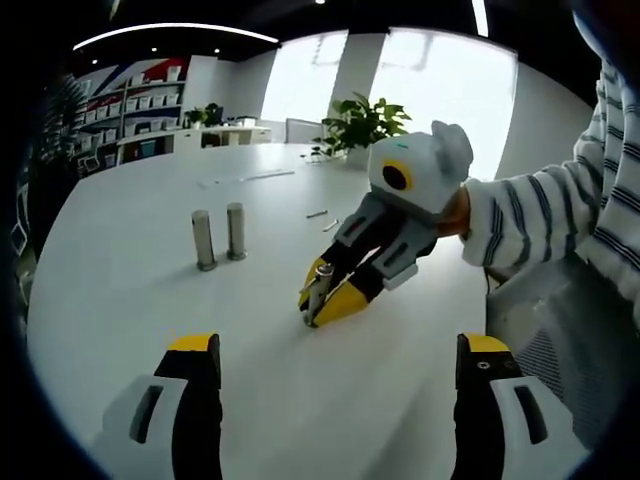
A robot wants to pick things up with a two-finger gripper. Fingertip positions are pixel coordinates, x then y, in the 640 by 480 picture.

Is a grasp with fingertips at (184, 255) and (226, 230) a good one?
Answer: No

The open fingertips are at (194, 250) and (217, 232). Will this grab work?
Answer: Yes

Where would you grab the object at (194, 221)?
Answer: [[185, 243], [220, 237]]

